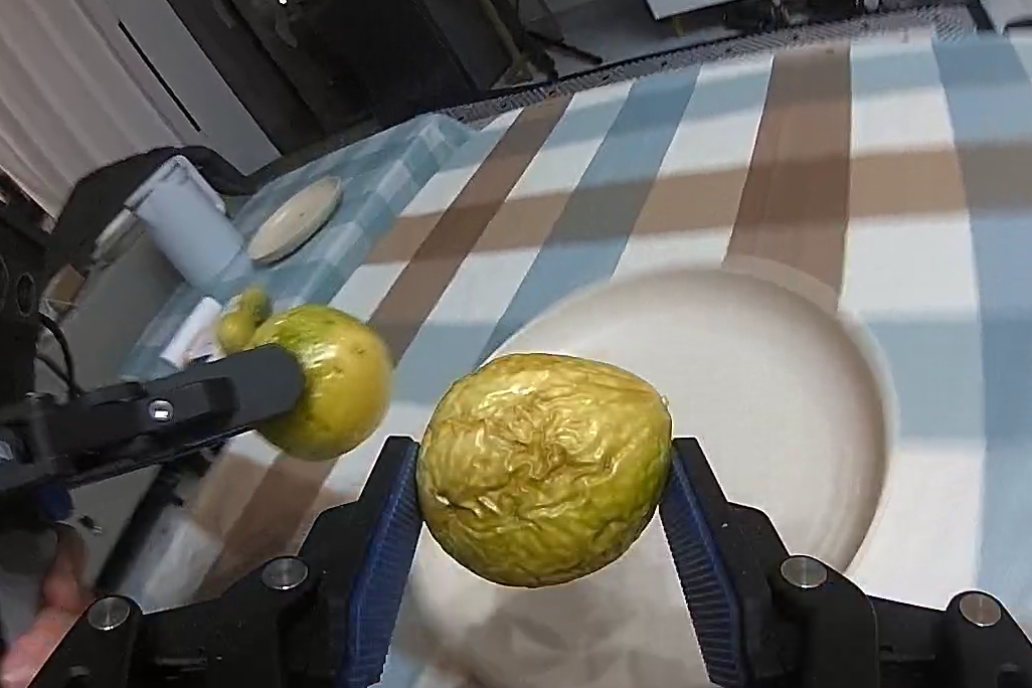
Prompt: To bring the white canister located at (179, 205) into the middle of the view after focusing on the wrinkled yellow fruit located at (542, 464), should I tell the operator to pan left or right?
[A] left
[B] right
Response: A

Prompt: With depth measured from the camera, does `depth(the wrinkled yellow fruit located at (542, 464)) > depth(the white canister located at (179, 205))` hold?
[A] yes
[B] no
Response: B

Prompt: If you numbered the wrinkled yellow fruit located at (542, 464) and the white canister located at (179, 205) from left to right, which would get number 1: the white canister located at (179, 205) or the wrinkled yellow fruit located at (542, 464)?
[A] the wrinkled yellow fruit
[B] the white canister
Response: B

